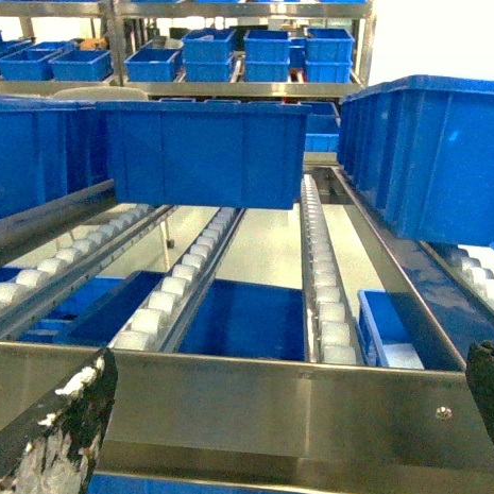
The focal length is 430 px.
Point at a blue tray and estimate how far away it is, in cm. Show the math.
Location: (182, 153)
Edges: (109, 149), (302, 157)
Size in the image = √((302 − 109)² + (157 − 149)²) = 193 px
Physical size ≈ 33.0 cm
Depth = focal length × physical size ÷ size in the image = 430 × 33.0 ÷ 193 = 73.5 cm
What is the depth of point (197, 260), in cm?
49.1
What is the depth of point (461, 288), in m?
0.373
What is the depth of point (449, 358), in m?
0.276
